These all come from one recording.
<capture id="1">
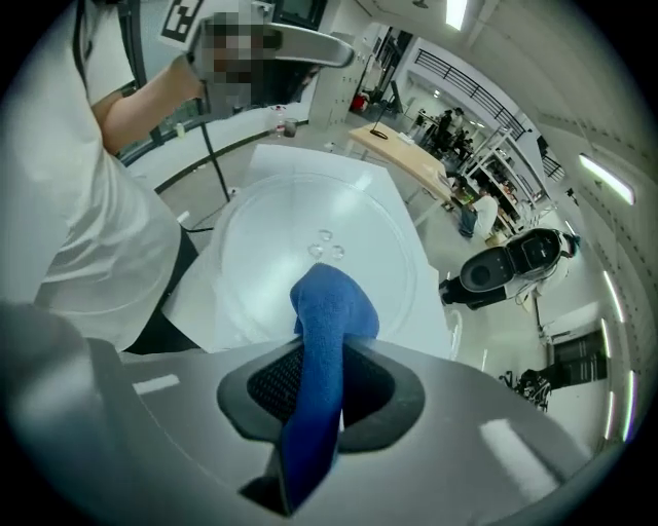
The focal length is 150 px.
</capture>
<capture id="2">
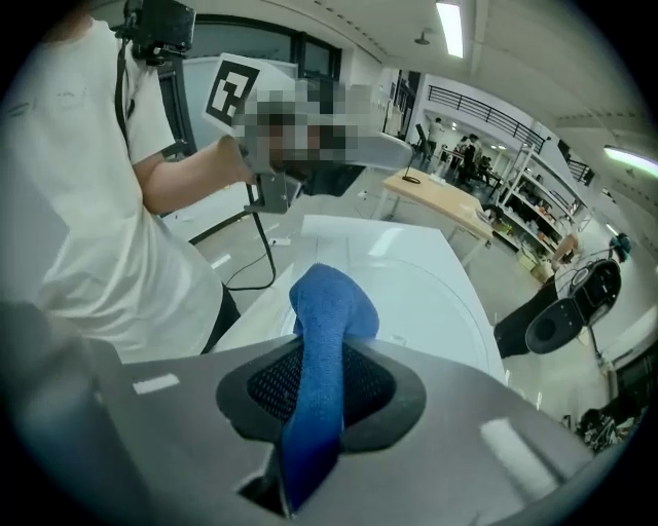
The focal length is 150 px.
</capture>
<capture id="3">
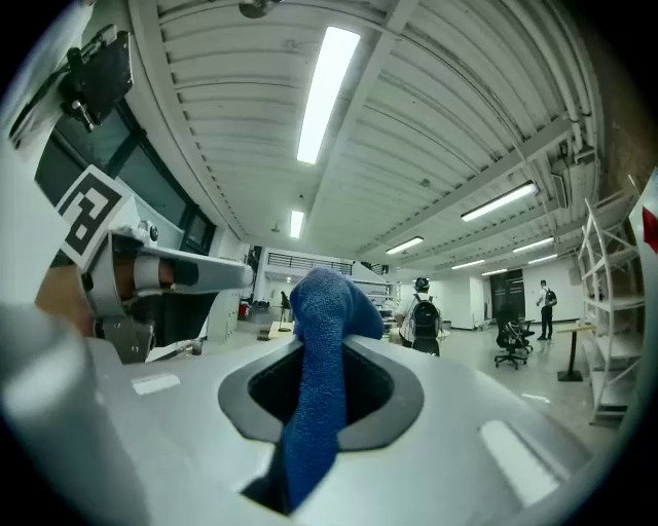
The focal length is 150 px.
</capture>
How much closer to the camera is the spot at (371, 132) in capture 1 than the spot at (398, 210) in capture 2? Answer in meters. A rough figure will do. 1.09
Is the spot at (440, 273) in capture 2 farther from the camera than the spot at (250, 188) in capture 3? no
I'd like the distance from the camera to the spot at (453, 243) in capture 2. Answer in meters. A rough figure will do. 1.84
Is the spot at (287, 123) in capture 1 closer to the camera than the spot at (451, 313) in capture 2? no
